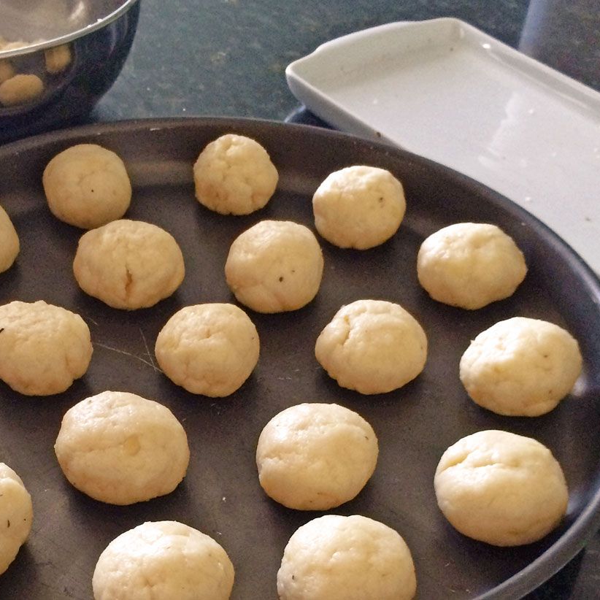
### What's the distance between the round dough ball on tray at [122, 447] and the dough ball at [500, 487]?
Somewhere around 12.8 cm.

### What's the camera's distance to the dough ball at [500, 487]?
Somewhere near 43.1 cm.

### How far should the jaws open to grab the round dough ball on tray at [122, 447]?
Around 4.5 cm across.

